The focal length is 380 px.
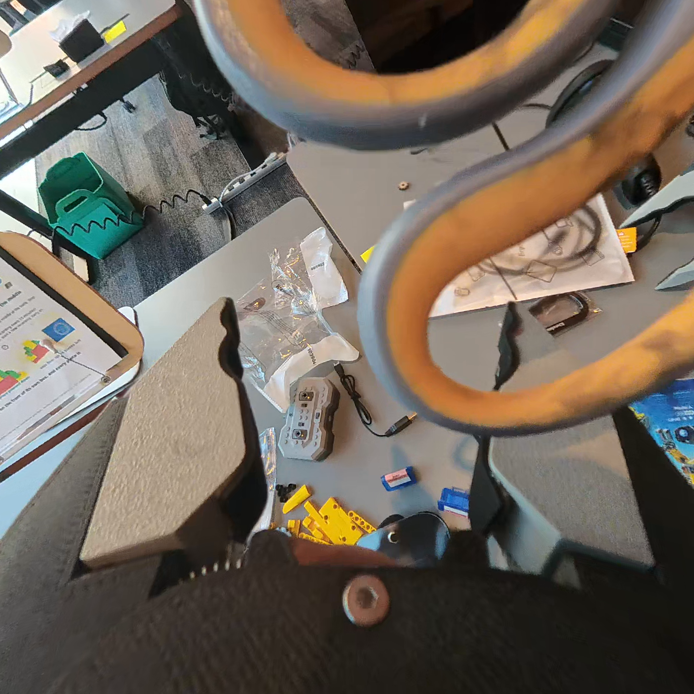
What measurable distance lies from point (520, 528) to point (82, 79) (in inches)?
68.89

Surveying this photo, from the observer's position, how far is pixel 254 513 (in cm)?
7.7

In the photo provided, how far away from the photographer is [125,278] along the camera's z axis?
1.913 metres

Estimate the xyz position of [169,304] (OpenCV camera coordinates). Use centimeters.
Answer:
(-31.6, -7.9, 71.5)

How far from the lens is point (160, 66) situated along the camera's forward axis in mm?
1374

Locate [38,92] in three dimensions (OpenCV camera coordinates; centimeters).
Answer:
(-100.3, -84.3, 129.8)

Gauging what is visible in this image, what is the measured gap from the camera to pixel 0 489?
68.1 cm

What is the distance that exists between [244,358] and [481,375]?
285mm

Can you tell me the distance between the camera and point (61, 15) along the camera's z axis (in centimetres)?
154.1

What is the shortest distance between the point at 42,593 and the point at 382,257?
0.219 feet

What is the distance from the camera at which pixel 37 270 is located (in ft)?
1.709

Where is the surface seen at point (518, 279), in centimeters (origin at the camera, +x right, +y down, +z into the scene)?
(18.4, -7.3, 39.4)

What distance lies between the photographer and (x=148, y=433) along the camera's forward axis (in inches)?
3.22

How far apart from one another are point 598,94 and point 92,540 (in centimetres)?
9.4

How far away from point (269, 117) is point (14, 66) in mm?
2111

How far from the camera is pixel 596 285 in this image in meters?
0.367

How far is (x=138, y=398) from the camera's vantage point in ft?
0.295
